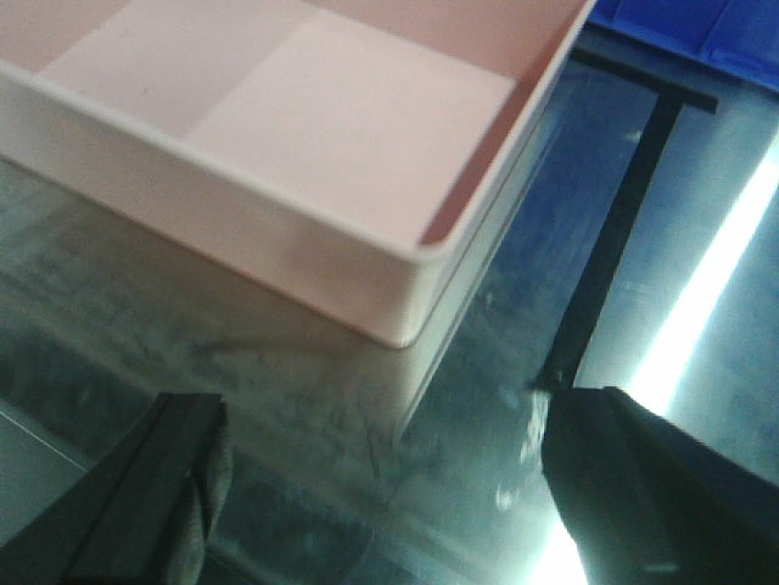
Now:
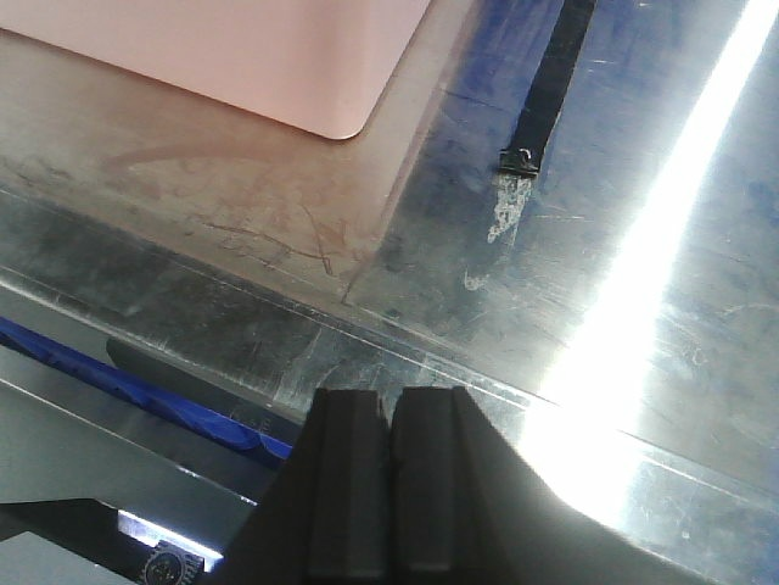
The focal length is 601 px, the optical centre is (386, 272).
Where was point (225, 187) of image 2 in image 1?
[293, 381]
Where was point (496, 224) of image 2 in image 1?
[527, 442]
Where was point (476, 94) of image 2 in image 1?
[519, 308]
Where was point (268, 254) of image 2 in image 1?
[325, 452]
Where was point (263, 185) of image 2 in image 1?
[326, 383]
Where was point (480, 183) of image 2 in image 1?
[516, 399]
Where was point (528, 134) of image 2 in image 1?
[562, 356]
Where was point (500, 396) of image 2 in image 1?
out of view
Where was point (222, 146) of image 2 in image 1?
[293, 341]
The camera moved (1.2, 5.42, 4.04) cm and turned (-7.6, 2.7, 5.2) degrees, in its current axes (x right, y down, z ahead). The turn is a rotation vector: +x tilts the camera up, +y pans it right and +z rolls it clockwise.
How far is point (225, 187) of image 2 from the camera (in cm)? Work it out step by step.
Match in image 1: (293, 381)
Lens distortion: small
Corrected for the turn = (293, 381) rotated by (7.6, -2.7, -5.2) degrees = (272, 310)
Shift in y = 310 − 187 = 123 px
Pixels from centre = 310 − 272 = 38 px
Depth = (focal length × move down − pixels from centre × move ahead) ÷ shift = (601 × 5.42 − 38 × 4.04) ÷ 123 = (3257.42 − 153.52) ÷ 123 = 3103.9 ÷ 123 = 25.2 cm
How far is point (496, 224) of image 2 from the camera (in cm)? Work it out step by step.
Match in image 1: (527, 442)
Lens distortion: small
Corrected for the turn = (527, 442) rotated by (7.6, -2.7, -5.2) degrees = (505, 346)
Shift in y = 346 − 224 = 122 px
Pixels from centre = 346 − 272 = 74 px
Depth = (focal length × move down − pixels from centre × move ahead) ÷ shift = (601 × 5.42 − 74 × 4.04) ÷ 122 = (3257.42 − 298.96) ÷ 122 = 2958.46 ÷ 122 = 24.2 cm
